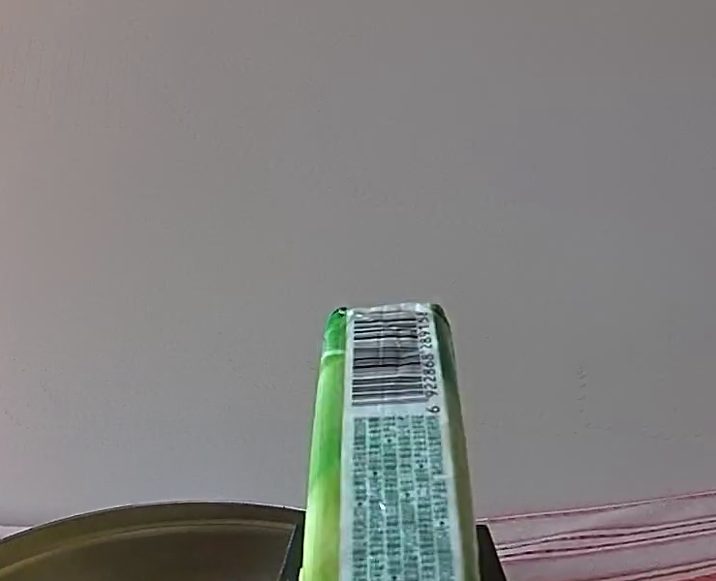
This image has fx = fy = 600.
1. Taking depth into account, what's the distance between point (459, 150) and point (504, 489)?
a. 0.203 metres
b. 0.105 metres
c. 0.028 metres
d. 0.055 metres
a.
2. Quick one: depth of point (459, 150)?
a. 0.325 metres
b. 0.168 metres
a.
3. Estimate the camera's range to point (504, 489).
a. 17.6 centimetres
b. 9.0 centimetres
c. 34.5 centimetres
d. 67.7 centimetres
c.
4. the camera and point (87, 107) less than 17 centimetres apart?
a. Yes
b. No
b.
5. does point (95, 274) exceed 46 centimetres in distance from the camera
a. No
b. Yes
a.
